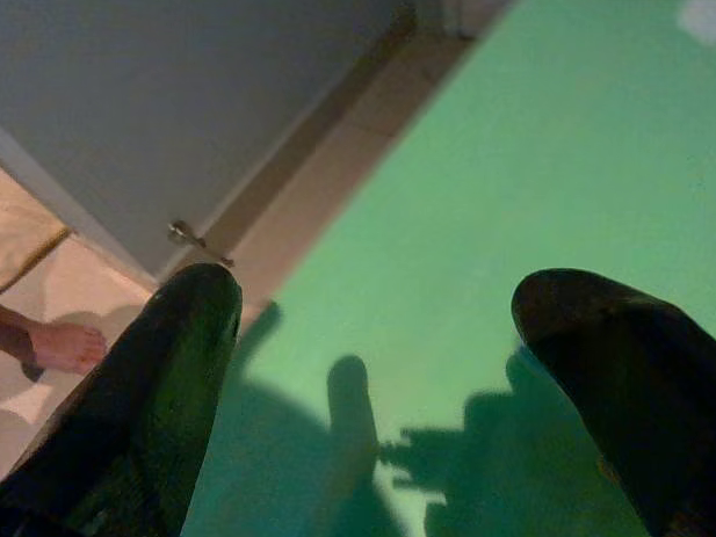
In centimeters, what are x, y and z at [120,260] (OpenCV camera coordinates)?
(-47.0, -1.6, 90.3)

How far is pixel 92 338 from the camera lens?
0.899 meters

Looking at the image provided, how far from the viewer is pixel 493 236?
0.812ft

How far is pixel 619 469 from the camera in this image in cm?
8.0

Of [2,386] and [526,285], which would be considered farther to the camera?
[2,386]

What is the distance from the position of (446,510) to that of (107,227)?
0.756 m

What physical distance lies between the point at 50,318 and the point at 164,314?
42.19 inches

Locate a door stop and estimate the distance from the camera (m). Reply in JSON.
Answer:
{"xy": [192, 234], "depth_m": 0.882}

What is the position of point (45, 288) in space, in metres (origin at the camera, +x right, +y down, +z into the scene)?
(-0.677, 0.043, 0.989)

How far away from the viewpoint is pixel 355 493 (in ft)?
0.624

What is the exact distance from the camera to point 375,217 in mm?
263

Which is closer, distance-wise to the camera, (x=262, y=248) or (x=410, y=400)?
(x=410, y=400)

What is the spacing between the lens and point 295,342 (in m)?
0.229

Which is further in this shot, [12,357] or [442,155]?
[12,357]

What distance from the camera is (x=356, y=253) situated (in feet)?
0.825

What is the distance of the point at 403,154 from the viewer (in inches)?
11.30

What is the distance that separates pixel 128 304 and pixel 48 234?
11.66 inches
